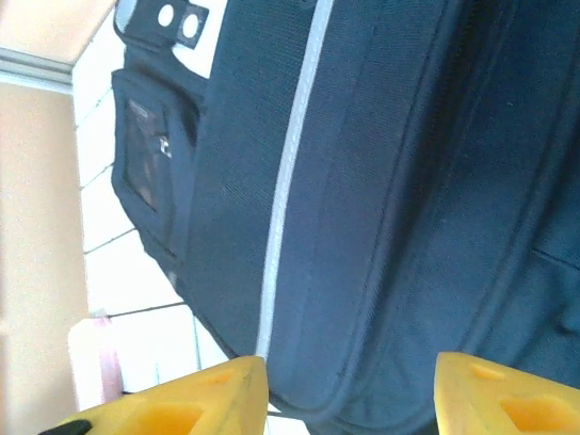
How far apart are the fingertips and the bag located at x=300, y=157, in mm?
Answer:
96 millimeters
